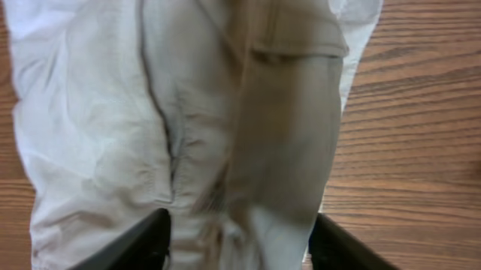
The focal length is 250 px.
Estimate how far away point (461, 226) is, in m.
0.244
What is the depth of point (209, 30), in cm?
19.4
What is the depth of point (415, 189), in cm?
23.5
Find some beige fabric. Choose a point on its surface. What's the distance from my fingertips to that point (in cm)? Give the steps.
Where the fingertips would meet: pixel (238, 221), depth ≈ 9.5 cm
Beige fabric: pixel (113, 135), depth ≈ 22.4 cm
Forward = object depth - fingertip depth = 22.4 - 9.5 = 12.9 cm
Right of the fingertips ≈ -11.7 cm
Down from the fingertips ≈ -3.4 cm
Straight-line distance = √(forward² + right² + down²) = √(12.9² + (-11.7)² + (-3.4)²) = 17.7 cm
